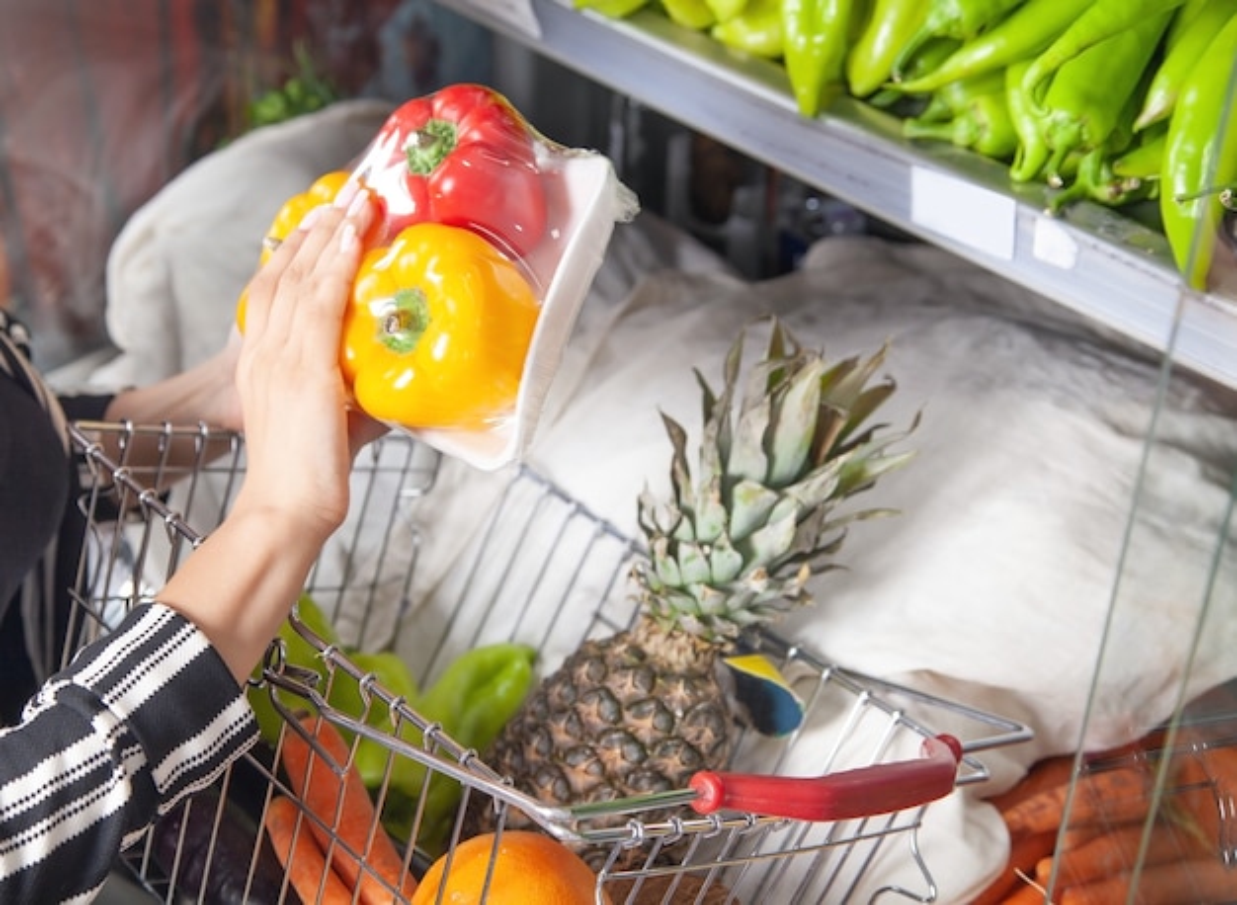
Would the clear plastic wrap at (x=467, y=269) make it through a 8.1 centimeters-wide passage? (yes/no)
Answer:
No
need width of the yellow bell pepper at (x=437, y=330)
A rough figure will do.
Answer:
About 9 centimeters
Wider than 10 centimeters? I mean the red bell pepper at (x=459, y=168). (yes/no)
Answer:
No
Depth estimate for the red bell pepper at (x=459, y=168), please. A rough figure will do.
Answer:
About 102 centimeters
